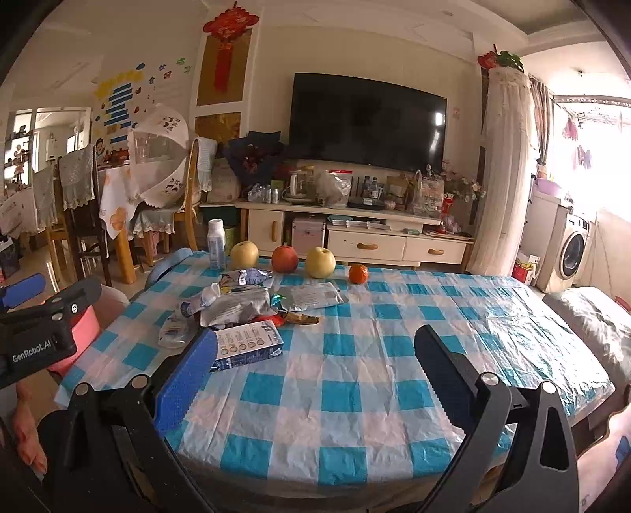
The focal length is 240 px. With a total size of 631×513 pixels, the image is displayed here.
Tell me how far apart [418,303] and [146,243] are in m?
1.810

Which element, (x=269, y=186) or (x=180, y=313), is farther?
(x=269, y=186)

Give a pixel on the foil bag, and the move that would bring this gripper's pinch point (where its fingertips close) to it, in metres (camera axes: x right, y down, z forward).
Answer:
[236,306], offset (-0.134, 0.037, 0.251)

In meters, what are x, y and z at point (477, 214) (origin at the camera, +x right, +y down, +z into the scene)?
(1.333, -0.386, 1.679)

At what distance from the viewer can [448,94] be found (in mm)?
1456

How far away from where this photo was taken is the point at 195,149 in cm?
127.1

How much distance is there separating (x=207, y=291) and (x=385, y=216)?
1.433 meters

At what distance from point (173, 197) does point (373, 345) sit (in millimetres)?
1553

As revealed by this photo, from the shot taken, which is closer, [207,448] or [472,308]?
[207,448]

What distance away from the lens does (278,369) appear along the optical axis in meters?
0.344

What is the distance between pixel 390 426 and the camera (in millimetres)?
255

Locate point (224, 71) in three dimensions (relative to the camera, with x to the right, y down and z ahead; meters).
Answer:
(-0.750, -1.533, 1.409)

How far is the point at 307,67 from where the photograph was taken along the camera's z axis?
1429 mm

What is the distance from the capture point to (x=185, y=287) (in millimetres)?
529

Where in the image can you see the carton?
(248, 346)

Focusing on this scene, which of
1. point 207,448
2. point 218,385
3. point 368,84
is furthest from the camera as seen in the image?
point 368,84

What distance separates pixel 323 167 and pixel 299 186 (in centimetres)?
28.9

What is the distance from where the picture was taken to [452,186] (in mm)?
1677

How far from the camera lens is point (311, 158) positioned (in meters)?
1.683
